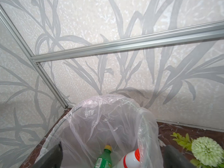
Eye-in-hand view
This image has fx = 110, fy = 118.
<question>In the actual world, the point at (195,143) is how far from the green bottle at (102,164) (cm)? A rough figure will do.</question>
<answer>around 30 centimeters</answer>
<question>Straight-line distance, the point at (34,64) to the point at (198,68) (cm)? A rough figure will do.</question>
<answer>around 84 centimeters</answer>
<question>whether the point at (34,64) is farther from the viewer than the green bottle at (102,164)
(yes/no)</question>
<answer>yes</answer>
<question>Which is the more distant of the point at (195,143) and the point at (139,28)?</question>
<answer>the point at (139,28)</answer>
